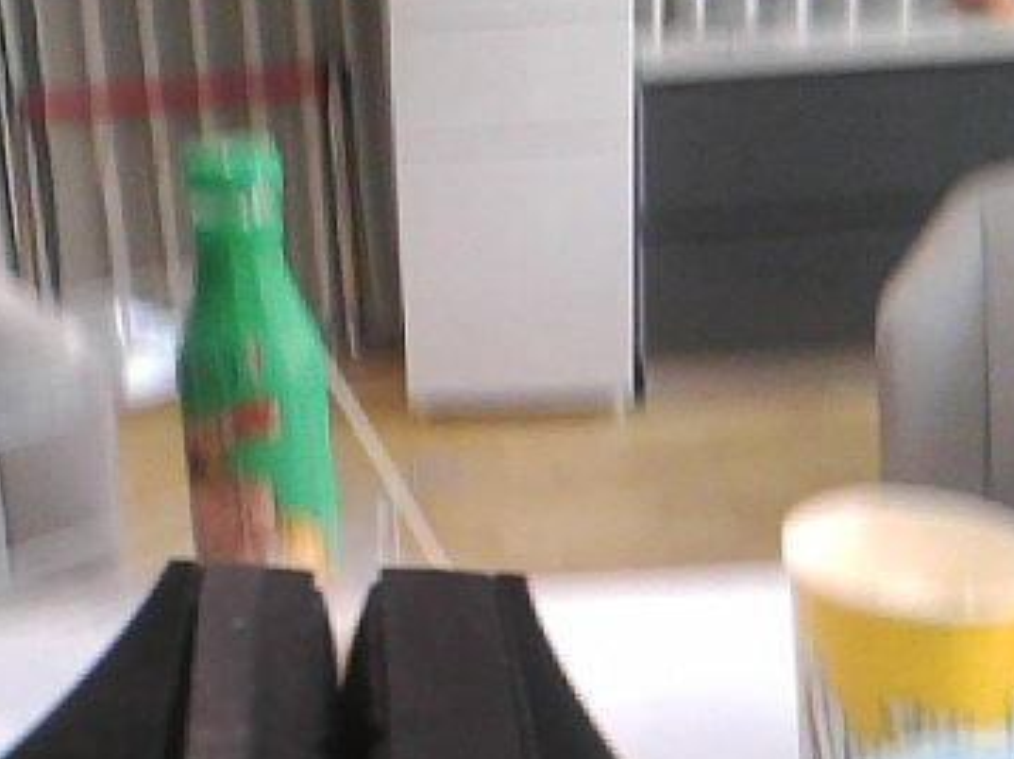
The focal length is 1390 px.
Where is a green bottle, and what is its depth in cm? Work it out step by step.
Pixel: (253, 355)
Endpoints: (180, 362), (324, 351)
Apparent size = sqrt((324 - 180)**2 + (362 - 351)**2) = 144 px
Actual size ~ 6.2 cm
Distance from the camera = focal length * actual size / apparent size = 1390 * 6.2 / 144 = 59.8 cm
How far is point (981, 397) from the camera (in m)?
1.73
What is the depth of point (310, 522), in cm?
61.3
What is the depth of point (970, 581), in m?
0.66
